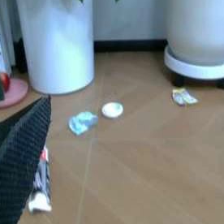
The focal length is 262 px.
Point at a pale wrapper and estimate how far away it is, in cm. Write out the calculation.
Pixel: (184, 97)
Endpoints: (171, 96), (193, 96)
Size in the image = 193 - 171 = 22 px
Physical size: about 10.5 cm
Depth = focal length * physical size / size in the image = 262 * 10.5 / 22 = 125.0 cm
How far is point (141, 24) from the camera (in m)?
1.746
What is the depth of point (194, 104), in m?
1.232
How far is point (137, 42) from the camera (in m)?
1.772
